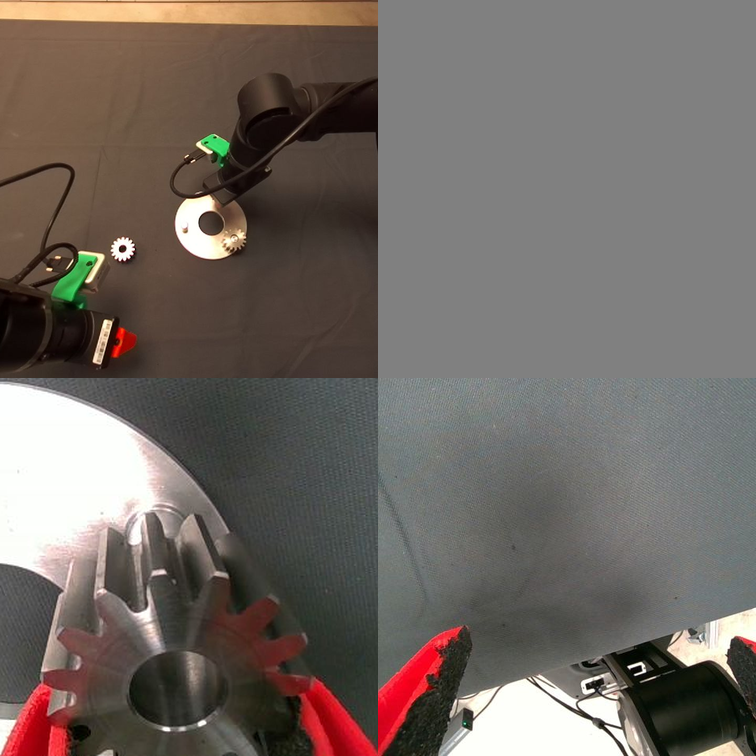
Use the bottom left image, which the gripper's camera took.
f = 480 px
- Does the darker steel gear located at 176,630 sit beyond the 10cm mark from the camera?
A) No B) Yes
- A
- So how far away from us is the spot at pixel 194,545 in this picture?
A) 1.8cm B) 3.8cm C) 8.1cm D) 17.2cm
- C
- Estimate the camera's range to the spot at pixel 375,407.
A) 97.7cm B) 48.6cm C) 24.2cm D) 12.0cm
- D
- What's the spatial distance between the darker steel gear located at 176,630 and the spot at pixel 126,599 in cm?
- 0.9cm
